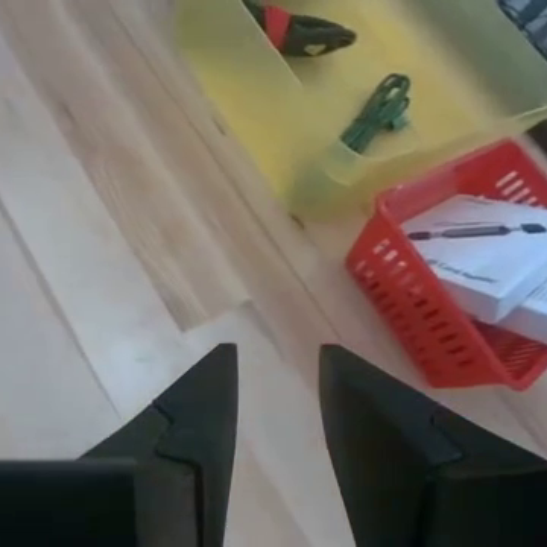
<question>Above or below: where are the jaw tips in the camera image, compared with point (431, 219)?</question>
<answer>below</answer>
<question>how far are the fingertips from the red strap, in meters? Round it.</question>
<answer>0.29 meters</answer>
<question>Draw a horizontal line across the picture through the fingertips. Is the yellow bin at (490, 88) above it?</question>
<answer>yes</answer>
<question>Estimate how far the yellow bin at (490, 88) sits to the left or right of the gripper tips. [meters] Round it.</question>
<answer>0.21 meters to the right</answer>
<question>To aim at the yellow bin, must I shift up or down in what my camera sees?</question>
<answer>up</answer>
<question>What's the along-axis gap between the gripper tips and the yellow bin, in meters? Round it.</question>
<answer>0.35 meters</answer>
